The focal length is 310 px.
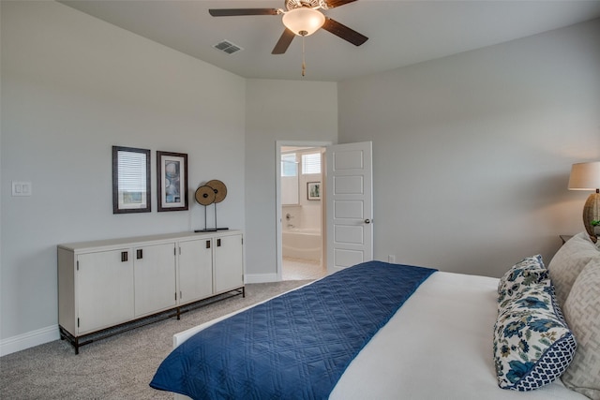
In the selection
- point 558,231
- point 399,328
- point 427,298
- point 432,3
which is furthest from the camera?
point 558,231

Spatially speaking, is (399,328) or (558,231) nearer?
(399,328)

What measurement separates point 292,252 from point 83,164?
13.9ft

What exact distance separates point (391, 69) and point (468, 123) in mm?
1262

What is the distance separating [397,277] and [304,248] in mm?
4093

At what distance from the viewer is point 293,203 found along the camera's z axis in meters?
7.28

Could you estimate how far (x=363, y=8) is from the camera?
277 centimetres

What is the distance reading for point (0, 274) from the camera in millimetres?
2400

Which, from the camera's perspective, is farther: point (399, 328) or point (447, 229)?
point (447, 229)

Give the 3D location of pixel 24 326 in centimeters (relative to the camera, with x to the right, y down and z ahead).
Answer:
(-226, 104, 251)

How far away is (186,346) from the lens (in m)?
1.31

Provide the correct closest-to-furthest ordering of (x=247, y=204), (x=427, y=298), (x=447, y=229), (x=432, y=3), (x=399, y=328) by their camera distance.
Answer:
(x=399, y=328) → (x=427, y=298) → (x=432, y=3) → (x=447, y=229) → (x=247, y=204)

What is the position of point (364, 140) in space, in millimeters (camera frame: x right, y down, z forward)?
(930, -869, 4434)

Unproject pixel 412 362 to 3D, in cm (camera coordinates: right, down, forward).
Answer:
(42, 60, 113)

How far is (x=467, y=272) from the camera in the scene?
3674 mm

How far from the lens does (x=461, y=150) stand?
371 centimetres

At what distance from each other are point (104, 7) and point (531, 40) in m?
4.30

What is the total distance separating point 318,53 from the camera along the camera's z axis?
12.1ft

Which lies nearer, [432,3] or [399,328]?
[399,328]

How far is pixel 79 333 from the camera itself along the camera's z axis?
7.99 ft

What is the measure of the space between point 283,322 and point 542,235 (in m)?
3.25

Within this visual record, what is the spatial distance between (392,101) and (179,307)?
367 centimetres

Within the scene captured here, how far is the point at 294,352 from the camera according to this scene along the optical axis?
114cm
